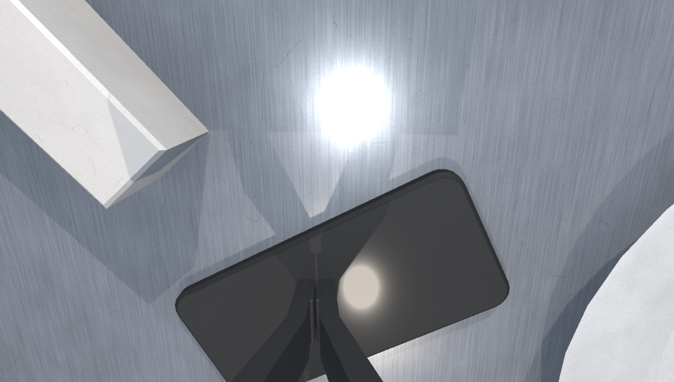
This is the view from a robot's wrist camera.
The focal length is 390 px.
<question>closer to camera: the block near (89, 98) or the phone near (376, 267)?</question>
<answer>The block near (89, 98) and the phone near (376, 267) differ in depth, and the closer of them is the block.</answer>
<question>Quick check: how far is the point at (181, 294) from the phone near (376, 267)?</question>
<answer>As the crow flies, the point at (181, 294) to the phone near (376, 267) is 8.9cm.</answer>
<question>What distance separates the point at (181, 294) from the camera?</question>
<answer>The point at (181, 294) lies at roughly 17.8cm from the camera.</answer>
